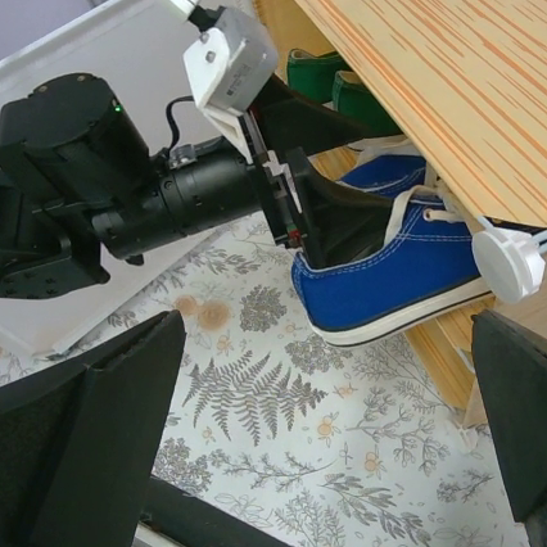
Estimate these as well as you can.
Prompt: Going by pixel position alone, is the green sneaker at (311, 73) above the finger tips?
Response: yes

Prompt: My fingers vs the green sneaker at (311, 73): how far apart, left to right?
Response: left by 1.7 centimetres

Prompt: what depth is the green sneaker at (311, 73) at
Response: 48.1 centimetres

